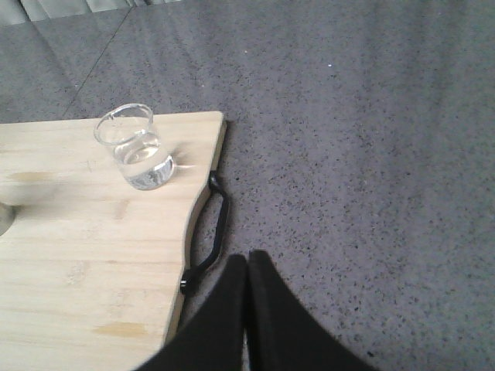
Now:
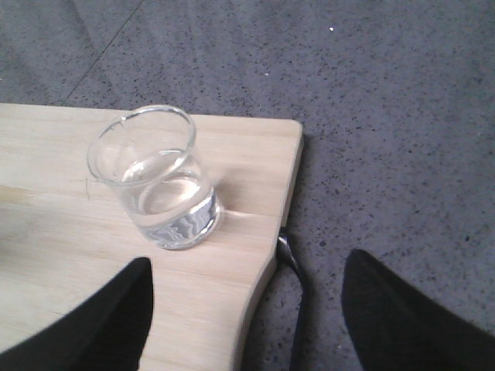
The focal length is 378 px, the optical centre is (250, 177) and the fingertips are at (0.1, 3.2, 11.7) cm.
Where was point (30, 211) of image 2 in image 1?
[53, 183]
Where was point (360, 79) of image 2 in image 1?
[263, 83]
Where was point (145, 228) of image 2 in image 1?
[131, 178]
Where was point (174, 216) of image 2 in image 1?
[146, 167]
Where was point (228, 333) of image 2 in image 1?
[181, 223]
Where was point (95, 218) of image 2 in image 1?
[97, 181]
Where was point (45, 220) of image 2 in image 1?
[64, 187]
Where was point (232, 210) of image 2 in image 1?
[181, 165]
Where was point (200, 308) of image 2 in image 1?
[165, 214]
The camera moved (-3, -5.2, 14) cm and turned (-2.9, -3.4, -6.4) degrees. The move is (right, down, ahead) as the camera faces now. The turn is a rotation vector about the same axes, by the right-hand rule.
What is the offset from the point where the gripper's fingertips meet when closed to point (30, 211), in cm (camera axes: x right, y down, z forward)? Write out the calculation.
Same point in image 1: (53, 183)
Lens distortion: small
Corrected for the turn = (53, 183) rotated by (2.9, 3.4, 6.4) degrees = (82, 144)
Parallax in y = 144 − 211 = -67 px
Pixels from centre = 144 − 177 = -33 px
Depth = (focal length × move down − pixels from centre × move ahead) / parallax = (378 × (-5.2) − (-33) × 14) / (-67) = (-1965.6 − (-462)) / (-67) = -1503.6 / (-67) = 22.4 cm
Right of the camera ≈ -12.8 cm
Down from the camera ≈ 2.0 cm
From the fingertips = (right, down, depth) − fingertips = (-12.8, 2.0, 22.4) − (0.1, 3.2, 11.7) = (-12.9, -1.2, 10.7) cm
Between the fingers? no
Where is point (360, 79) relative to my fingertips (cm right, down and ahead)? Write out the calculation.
Same point in image 1: (263, 83)
Lens distortion: small
Corrected for the turn = (263, 83) rotated by (2.9, 3.4, 6.4) degrees = (298, 65)
Parallax in x = 298 − 360 = -62 px
Pixels from centre = 298 − 250 = 48 px
Depth = (focal length × move right − pixels from centre × move ahead) / parallax = (378 × (-3) − 48 × 14) / (-62) = (-1134 − 672) / (-62) = -1806 / (-62) = 29.1 cm
Right of the camera = (x − centre x) × depth / focal length = (360 − 250) × 29.1 / 378 = 8.5 cm
Down from the camera = (y − centre y) × depth / focal length = (79 − 177) × 29.1 / 378 = -7.5 cm
From the fingertips = (right, down, depth) − fingertips = (8.5, -7.5, 29.1) − (0.1, 3.2, 11.7) = (8.4, -10.7, 17.4) cm
Between the fingers? no
